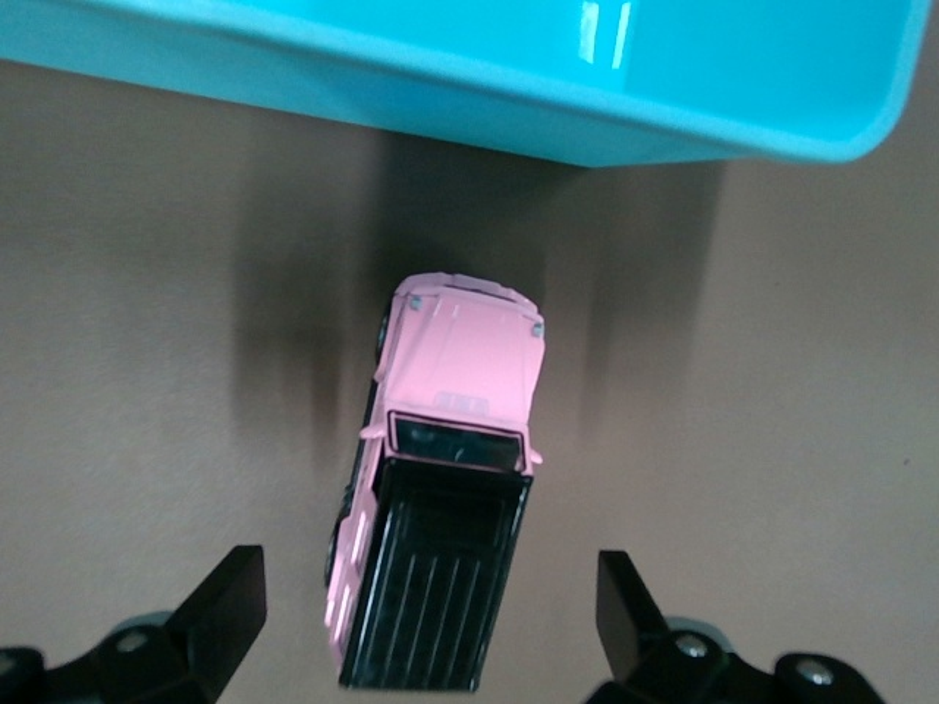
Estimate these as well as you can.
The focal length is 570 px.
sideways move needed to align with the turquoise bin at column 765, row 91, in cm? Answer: 8.5 centimeters to the right.
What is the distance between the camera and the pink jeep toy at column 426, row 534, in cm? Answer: About 13.9 centimeters.
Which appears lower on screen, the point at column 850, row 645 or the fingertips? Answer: The point at column 850, row 645.
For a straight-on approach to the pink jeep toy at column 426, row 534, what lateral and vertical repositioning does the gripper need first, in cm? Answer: 0.1 centimeters to the left, then 1.8 centimeters up.
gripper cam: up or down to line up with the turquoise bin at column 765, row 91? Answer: Up.
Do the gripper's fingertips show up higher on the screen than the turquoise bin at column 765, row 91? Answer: No.
